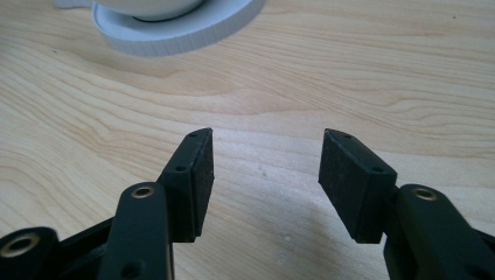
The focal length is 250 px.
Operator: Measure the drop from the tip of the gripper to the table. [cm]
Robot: 2.7
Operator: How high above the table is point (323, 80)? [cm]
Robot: 0.0
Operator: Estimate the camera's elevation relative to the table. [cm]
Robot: 12.5
